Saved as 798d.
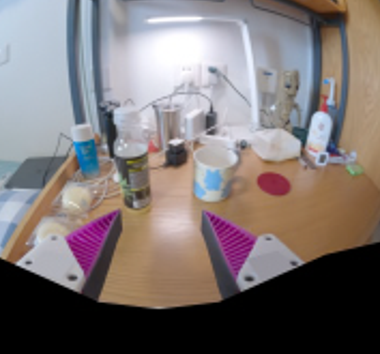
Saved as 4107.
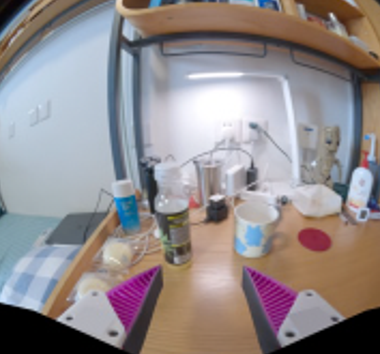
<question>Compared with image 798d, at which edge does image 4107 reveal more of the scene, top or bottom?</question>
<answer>top</answer>
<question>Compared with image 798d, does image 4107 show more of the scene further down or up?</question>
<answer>up</answer>
